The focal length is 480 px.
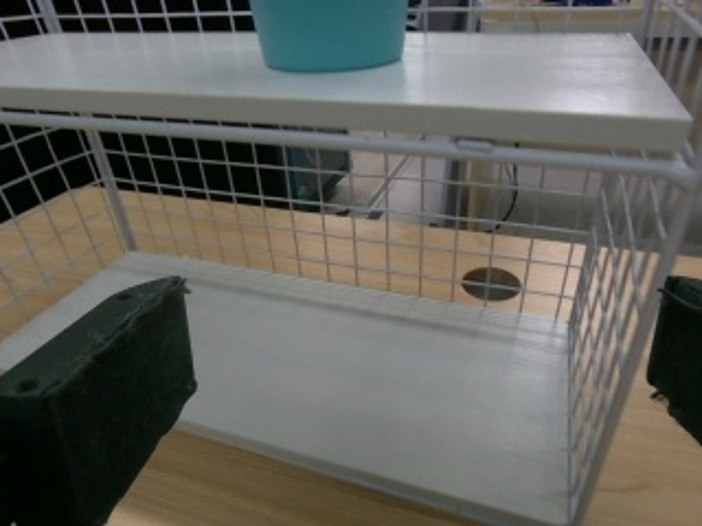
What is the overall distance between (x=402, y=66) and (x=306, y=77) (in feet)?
0.127

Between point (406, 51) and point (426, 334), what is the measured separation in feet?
0.607

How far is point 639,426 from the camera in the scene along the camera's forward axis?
0.879 feet

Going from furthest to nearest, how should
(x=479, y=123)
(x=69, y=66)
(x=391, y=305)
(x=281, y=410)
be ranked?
(x=391, y=305) → (x=281, y=410) → (x=69, y=66) → (x=479, y=123)

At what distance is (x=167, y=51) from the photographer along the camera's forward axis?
0.844 feet

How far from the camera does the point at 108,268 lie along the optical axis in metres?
0.440

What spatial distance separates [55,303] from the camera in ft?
1.318

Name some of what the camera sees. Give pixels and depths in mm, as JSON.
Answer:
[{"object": "cup", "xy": [330, 31], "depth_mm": 174}]

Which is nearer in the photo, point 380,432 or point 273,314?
point 380,432

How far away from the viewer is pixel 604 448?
0.174 metres

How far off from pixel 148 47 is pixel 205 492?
0.825 feet

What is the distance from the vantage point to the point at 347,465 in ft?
0.814

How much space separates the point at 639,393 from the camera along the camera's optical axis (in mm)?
286

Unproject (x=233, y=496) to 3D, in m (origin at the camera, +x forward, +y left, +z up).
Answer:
(0.257, 0.062, -0.125)

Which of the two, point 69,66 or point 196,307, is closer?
point 69,66

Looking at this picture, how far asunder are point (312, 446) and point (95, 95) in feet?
0.637

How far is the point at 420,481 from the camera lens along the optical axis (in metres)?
0.237

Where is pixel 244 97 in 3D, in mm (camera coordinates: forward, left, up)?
(157, 34, 54)
